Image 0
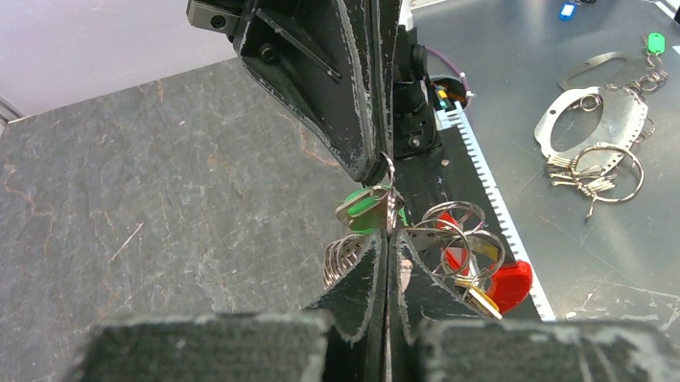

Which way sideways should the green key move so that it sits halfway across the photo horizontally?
left
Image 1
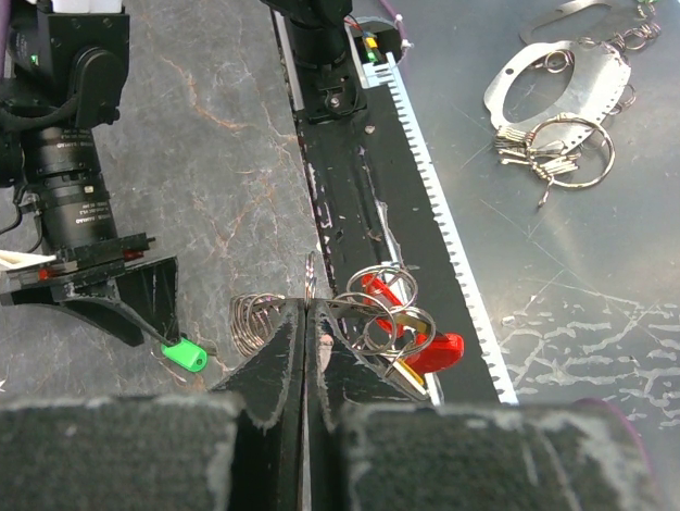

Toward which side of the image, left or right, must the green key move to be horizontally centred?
right
